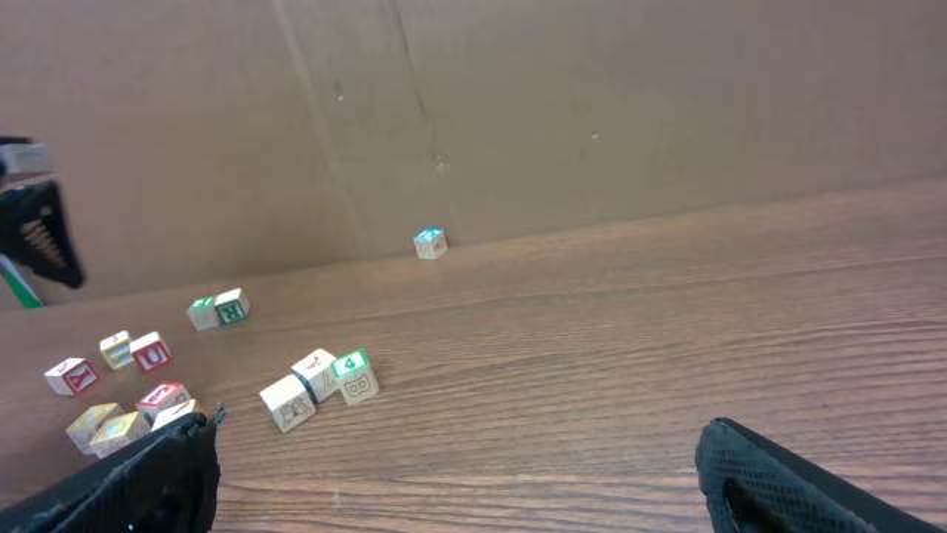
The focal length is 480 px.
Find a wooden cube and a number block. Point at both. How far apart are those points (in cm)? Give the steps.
Wooden cube: pixel (287, 400), depth ≈ 38.3 cm
Number block: pixel (352, 372), depth ≈ 39.5 cm
Gap in the image plane ≈ 5.4 cm
Depth gap = 39.5 - 38.3 = 1.2 cm
Straight-line distance = sqrt(gap in the image plane^2 + depth gap^2) = sqrt(5.4^2 + 1.2^2) = 5.5 cm
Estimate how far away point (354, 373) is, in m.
0.396
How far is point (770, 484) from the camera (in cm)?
7.6
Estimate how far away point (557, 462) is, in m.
0.304
